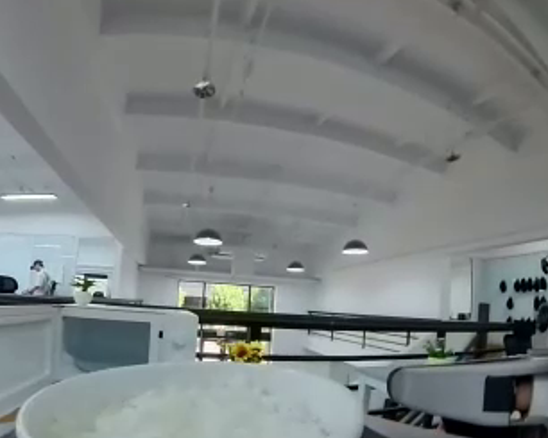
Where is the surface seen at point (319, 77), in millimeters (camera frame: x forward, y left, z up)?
(3129, -556, 1582)

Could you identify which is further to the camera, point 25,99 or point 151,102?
point 151,102

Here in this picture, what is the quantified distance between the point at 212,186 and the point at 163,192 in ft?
3.10

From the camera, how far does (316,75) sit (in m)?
3.10

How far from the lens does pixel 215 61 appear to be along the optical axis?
2.81 m

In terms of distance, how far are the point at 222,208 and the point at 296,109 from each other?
7.983 feet

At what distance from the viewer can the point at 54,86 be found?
1.52m

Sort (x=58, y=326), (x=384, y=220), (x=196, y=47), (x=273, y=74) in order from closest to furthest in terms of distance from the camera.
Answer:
(x=58, y=326)
(x=196, y=47)
(x=273, y=74)
(x=384, y=220)

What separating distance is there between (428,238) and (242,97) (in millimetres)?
4365

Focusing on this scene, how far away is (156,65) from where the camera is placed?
273.4 centimetres

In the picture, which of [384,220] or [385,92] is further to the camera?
[384,220]

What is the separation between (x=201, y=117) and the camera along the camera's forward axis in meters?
3.46

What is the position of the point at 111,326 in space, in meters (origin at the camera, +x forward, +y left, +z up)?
(0.826, 0.597, -0.388)

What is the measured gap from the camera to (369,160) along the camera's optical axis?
4.65 meters

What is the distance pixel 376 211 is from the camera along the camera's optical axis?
19.980 feet

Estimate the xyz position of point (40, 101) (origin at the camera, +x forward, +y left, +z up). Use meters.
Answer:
(1.346, 1.411, 0.891)

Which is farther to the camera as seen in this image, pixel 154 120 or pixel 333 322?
pixel 154 120

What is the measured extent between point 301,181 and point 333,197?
2.848 feet

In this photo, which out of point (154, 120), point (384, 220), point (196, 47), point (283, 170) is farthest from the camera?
point (384, 220)

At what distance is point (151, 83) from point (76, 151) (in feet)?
4.69

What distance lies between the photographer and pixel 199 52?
2.67m

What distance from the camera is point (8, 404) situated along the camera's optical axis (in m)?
0.28

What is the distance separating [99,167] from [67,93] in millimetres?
1042
